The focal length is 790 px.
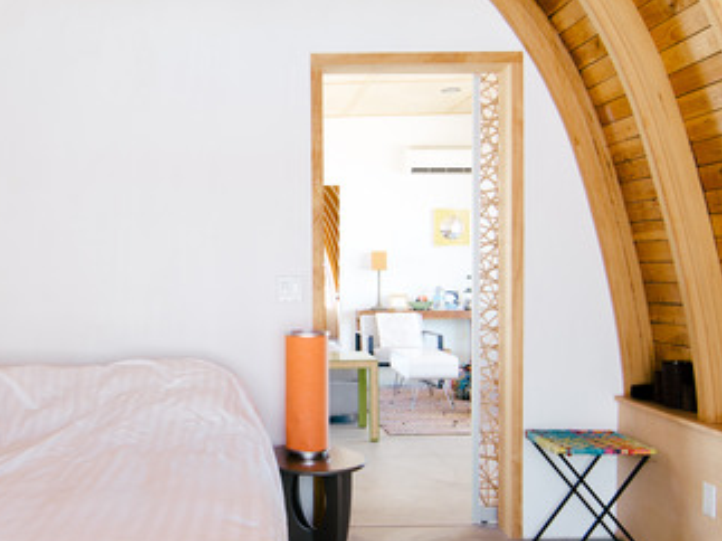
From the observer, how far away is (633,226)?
3961 millimetres

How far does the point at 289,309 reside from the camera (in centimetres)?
385

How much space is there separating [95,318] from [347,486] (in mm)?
1406

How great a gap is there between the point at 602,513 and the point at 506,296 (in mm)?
1045

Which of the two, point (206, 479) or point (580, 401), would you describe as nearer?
point (206, 479)

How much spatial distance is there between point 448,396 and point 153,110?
5.03m

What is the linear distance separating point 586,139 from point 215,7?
191 cm

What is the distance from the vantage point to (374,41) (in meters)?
3.85

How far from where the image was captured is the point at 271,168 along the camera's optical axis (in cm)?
381

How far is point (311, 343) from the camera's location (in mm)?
3551

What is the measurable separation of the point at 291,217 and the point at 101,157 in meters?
0.97

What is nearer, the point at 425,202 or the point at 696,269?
the point at 696,269

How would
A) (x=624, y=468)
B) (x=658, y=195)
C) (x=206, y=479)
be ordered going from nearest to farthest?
(x=206, y=479) < (x=658, y=195) < (x=624, y=468)

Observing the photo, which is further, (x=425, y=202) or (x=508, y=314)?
(x=425, y=202)

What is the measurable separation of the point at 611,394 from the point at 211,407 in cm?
198

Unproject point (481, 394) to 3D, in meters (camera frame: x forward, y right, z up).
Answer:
(4.35, 0.60, -0.63)

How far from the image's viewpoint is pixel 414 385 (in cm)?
855

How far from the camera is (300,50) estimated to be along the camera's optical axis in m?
3.81

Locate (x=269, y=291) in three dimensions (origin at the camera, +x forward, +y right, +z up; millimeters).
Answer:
(3830, -462, -92)

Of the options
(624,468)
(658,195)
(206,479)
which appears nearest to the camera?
(206,479)

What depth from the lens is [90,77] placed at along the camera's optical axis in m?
3.65

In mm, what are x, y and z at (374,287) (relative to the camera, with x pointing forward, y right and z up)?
(9115, 100, -158)

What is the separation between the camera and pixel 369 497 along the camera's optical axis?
15.3 ft
